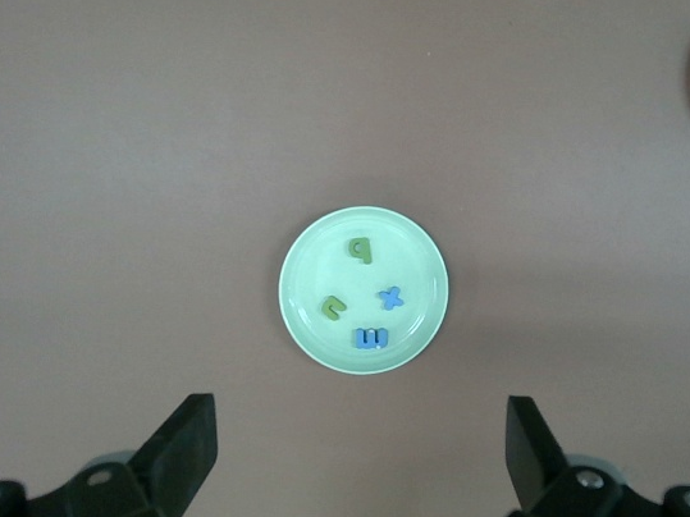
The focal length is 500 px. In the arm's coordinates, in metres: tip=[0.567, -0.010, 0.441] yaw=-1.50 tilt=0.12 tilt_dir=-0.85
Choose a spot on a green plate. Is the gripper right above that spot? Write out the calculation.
Green plate: at (414, 257)
Going straight down, the gripper lands at: (349, 283)
Offset right in the image ≈ 0.079 m
Offset up in the image ≈ 0.030 m
Image right, in the arm's axes = (cos(yaw), sin(yaw)) = (cos(-1.50), sin(-1.50)) = (0.071, -0.997)
Image up, in the arm's axes = (-sin(yaw), cos(yaw)) = (0.997, 0.071)
Move = offset right × image right + offset up × image up = 0.079 × (0.071, -0.997) + 0.030 × (0.997, 0.071) = (0.036, -0.077) m
Target = tip + move = (0.567, -0.010) + (0.036, -0.077) = (0.603, -0.087) m
Distance to move = √(0.036² + (-0.077)²) = 0.085 m
Lined up (within 0.02 m)? 0.085 ≥ 0.02, so no
